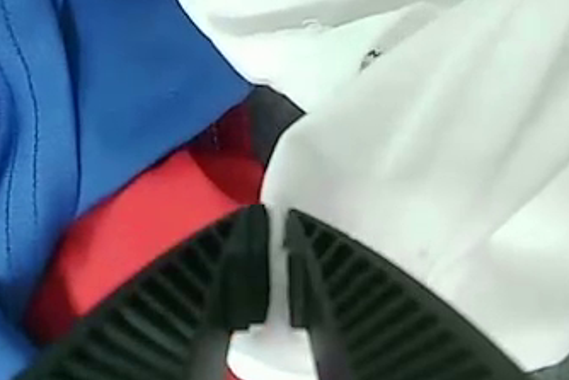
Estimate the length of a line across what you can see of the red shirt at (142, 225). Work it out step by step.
Real span ≈ 7.0 cm
Edges: (29, 305), (251, 150)
Apparent span = sqrt((251 - 29)^2 + (305 - 150)^2) = 271 px
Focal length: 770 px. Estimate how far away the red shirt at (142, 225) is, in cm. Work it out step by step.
Distance = focal length * real span / apparent span = 770 * 7.0 / 271 = 19.9 cm
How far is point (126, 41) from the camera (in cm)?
18.8
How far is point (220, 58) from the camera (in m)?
0.193
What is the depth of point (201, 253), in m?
0.116
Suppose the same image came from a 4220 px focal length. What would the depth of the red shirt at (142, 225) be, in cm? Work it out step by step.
Distance = focal length * real span / apparent span = 4220 * 7.0 / 271 = 109.0 cm
